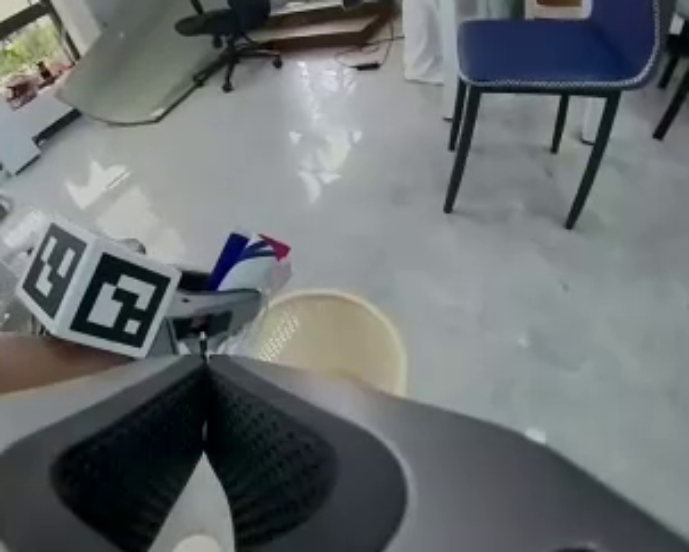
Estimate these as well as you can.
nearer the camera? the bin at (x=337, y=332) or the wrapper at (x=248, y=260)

The wrapper.

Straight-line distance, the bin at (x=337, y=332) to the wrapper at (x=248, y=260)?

1.1 ft.

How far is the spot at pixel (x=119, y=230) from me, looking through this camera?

3.9 ft.

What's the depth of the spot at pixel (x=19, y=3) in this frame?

4.9 ft.

